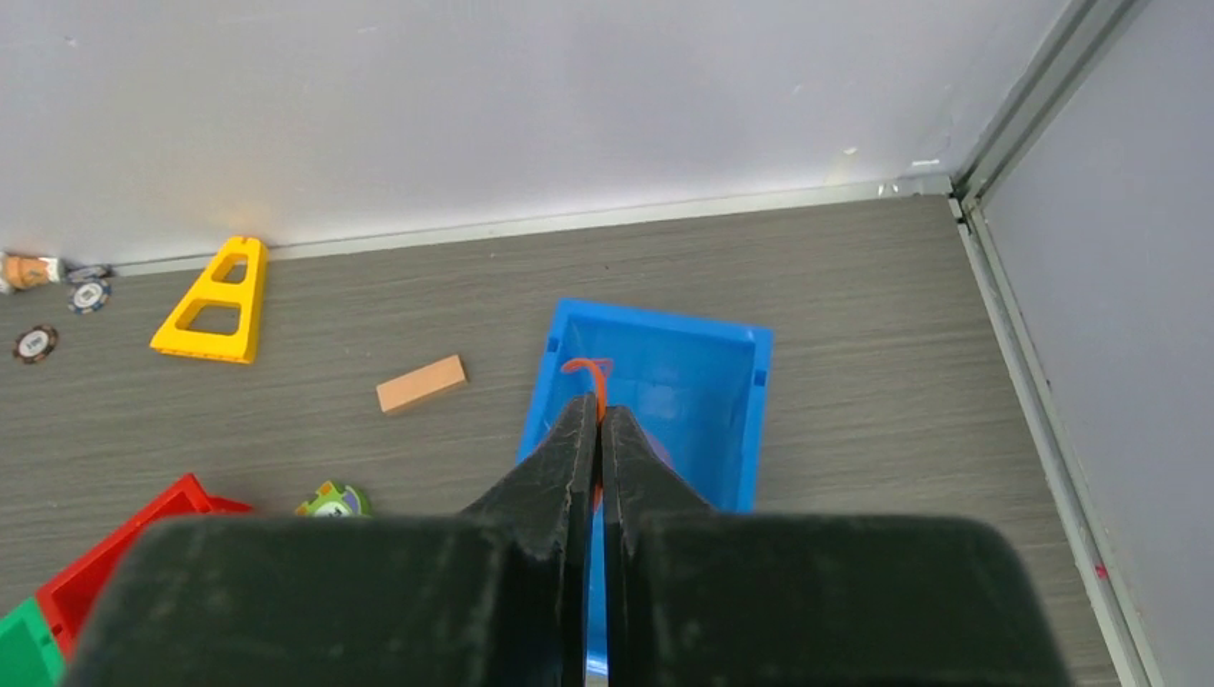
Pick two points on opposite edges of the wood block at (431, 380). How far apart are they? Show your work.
Physical size ≈ 7.6 cm
Opposite edges: (380, 401), (462, 368)
Size in the image = sqrt((462 - 380)^2 + (401 - 368)^2) = 88 px
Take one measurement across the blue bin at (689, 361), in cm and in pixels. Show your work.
Physical size ≈ 15.1 cm
Opposite edges: (536, 387), (762, 421)
Size in the image = sqrt((762 - 536)^2 + (421 - 387)^2) = 229 px
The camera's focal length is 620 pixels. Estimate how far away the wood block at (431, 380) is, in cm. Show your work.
Distance = focal length * physical size / size in the image = 620 * 7.6 / 88 = 53.5 cm
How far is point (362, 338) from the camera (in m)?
0.57
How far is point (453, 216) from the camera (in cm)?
61.0
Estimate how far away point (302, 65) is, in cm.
44.2
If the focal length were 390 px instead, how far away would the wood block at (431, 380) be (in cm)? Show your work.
Distance = focal length * physical size / size in the image = 390 * 7.6 / 88 = 33.7 cm
